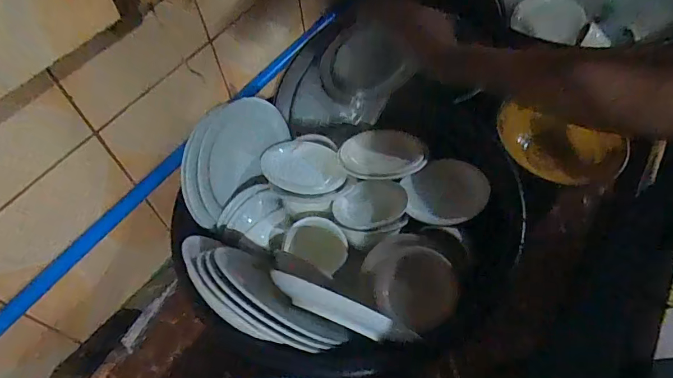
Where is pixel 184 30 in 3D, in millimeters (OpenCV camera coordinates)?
(-198, -207, 576)

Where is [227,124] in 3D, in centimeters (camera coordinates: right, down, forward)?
(-16.2, -9.6, 65.5)

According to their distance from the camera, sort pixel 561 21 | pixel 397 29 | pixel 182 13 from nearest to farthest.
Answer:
1. pixel 182 13
2. pixel 397 29
3. pixel 561 21

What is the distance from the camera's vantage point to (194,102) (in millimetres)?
633

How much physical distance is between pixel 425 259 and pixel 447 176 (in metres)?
0.147

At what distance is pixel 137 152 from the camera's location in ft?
1.908

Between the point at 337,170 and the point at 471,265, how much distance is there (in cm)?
25.3

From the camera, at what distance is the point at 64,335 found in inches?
28.68

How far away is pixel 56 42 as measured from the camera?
14.55 inches

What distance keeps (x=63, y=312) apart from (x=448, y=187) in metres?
0.669

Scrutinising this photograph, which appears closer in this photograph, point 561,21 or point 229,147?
point 229,147

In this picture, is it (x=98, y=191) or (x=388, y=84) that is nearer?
(x=98, y=191)

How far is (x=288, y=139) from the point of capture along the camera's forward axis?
2.444 feet

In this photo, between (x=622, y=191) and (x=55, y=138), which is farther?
(x=622, y=191)

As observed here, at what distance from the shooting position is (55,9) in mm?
358

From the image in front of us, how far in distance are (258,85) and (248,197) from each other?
19.2 centimetres

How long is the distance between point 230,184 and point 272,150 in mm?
92

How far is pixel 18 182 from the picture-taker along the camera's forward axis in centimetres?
51.2

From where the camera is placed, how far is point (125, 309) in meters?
0.691

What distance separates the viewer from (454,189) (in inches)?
25.39

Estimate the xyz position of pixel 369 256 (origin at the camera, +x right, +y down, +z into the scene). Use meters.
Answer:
(0.047, 0.096, 0.605)

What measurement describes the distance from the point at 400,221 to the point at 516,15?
50.8 cm

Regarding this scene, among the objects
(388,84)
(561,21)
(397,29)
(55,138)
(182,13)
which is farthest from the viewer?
(561,21)
